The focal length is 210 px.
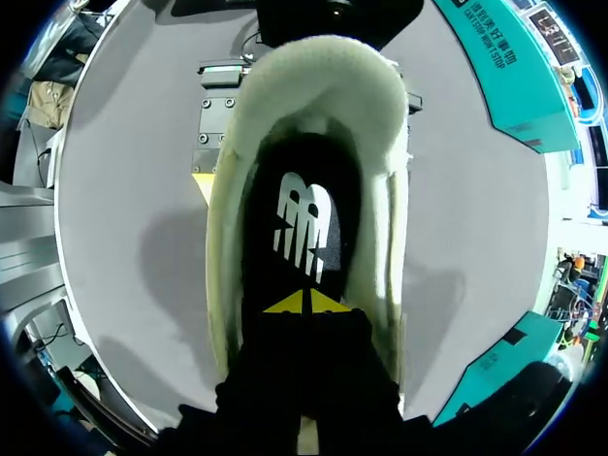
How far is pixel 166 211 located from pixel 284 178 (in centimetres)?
11.2

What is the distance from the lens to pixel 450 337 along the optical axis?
0.632 feet

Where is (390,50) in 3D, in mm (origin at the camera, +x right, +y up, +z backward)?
(95, 193, -147)

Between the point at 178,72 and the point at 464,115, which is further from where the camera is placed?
the point at 464,115

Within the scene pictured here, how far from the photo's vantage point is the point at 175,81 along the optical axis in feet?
0.425

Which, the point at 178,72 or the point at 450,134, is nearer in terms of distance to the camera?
the point at 178,72

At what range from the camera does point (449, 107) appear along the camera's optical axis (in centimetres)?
16.1

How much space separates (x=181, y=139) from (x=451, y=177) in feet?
0.846

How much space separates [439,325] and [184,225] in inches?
11.29

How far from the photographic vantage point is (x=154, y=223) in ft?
0.469

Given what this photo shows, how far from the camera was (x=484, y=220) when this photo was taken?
0.590 feet

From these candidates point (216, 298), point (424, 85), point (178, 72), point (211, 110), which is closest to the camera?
point (216, 298)

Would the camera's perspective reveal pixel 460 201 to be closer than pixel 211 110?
No

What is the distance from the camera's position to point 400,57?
0.149m

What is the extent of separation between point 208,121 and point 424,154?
0.181m

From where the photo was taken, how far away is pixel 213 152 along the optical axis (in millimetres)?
95

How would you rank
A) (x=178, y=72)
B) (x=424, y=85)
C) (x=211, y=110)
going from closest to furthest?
(x=211, y=110), (x=178, y=72), (x=424, y=85)

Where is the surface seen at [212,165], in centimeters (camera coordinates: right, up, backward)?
(-4.7, 3.2, -9.5)

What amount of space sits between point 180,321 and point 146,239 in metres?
0.082

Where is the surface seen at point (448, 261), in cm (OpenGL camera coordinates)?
(15.3, -3.8, -17.7)

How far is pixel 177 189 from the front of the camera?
0.468 ft

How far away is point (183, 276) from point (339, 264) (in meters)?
0.129

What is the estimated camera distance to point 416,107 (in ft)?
0.299
